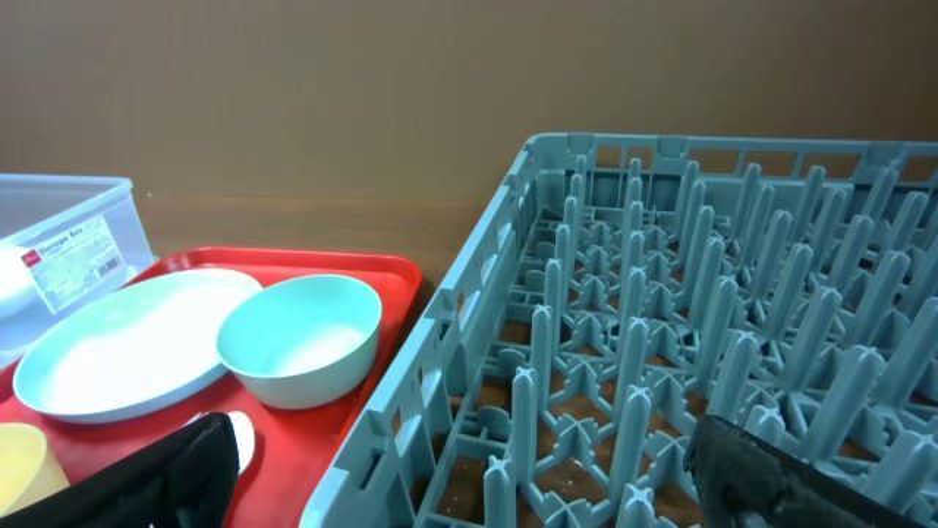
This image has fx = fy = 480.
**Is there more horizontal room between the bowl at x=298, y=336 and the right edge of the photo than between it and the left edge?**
Yes

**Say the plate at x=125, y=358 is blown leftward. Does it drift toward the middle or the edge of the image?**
The edge

